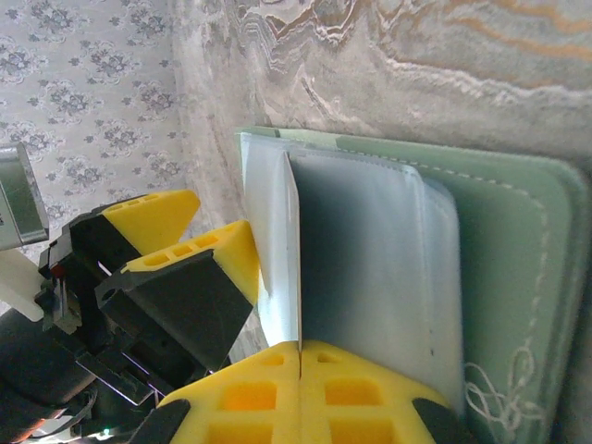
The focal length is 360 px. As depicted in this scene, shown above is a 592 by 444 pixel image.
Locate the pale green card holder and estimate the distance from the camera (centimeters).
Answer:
[518,268], 5.2 centimeters

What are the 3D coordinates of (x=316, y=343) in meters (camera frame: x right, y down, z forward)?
(0.005, 0.029, 0.087)

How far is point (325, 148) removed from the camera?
0.098 metres

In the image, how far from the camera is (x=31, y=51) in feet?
1.701

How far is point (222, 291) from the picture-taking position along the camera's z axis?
0.158 metres

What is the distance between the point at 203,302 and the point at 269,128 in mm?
79

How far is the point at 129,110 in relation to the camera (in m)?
0.592

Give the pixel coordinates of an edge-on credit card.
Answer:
(296, 259)

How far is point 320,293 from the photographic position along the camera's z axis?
0.105 meters

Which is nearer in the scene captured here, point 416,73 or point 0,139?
point 416,73

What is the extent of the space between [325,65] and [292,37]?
27 millimetres

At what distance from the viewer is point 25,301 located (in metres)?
0.163

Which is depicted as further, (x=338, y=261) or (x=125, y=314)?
(x=125, y=314)

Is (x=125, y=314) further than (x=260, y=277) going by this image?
No

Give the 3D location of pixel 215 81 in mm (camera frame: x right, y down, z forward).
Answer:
(-59, -100, 257)

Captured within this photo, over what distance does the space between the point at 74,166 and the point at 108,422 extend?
1.351 feet

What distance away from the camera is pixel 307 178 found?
0.103 meters

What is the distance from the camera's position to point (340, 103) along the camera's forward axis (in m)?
0.095

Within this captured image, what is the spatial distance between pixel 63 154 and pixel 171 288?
556 millimetres
